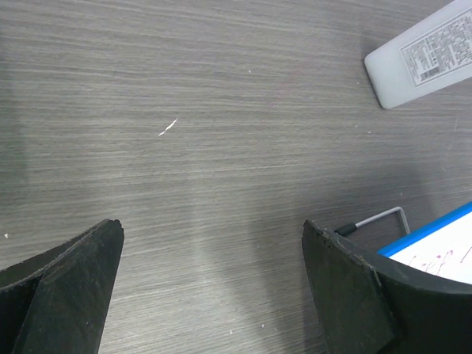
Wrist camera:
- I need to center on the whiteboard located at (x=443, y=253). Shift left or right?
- right
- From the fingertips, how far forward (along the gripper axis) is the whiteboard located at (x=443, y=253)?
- 3.2 centimeters
